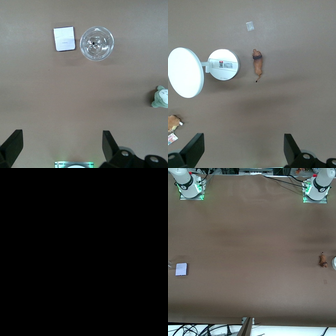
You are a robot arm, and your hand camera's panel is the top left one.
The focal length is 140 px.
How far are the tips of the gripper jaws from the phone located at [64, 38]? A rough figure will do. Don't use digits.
Forty-three centimetres.

